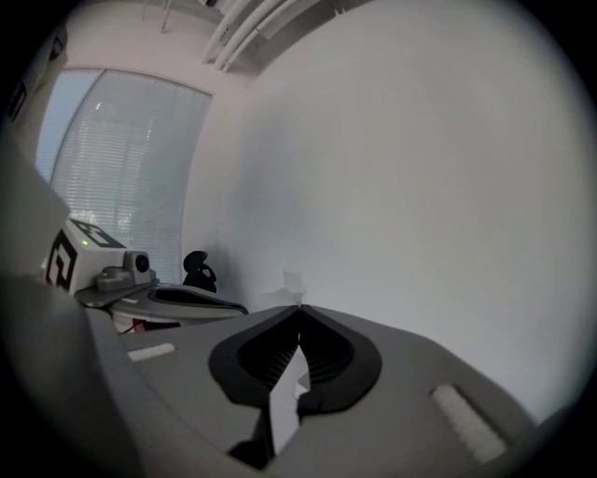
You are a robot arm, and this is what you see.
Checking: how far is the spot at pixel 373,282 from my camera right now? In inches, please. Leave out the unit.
11.0
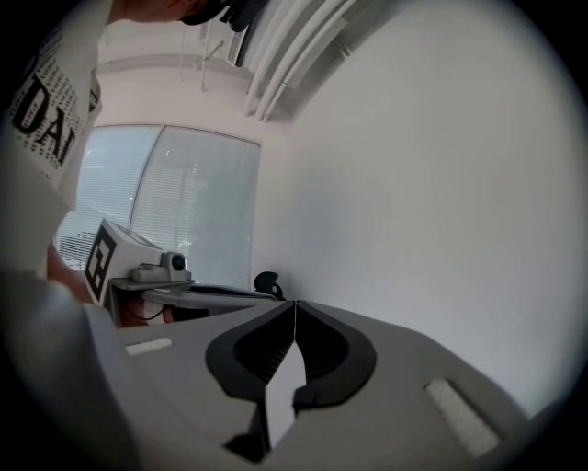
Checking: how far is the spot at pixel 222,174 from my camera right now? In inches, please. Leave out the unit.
43.8
